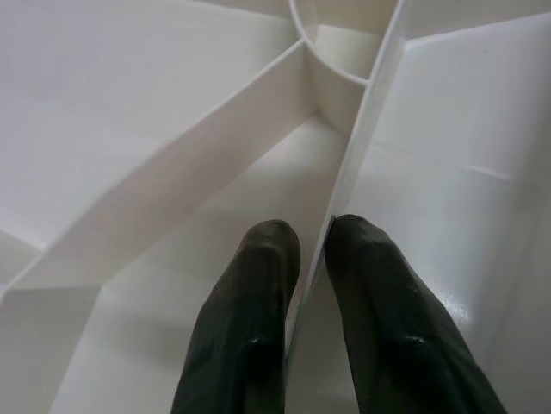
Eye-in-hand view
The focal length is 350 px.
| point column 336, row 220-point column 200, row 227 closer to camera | Point column 336, row 220. |
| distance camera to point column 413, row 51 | 0.124 m. |
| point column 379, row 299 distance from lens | 0.063 m. |
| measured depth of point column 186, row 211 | 0.126 m. |
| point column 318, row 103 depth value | 0.125 m. |
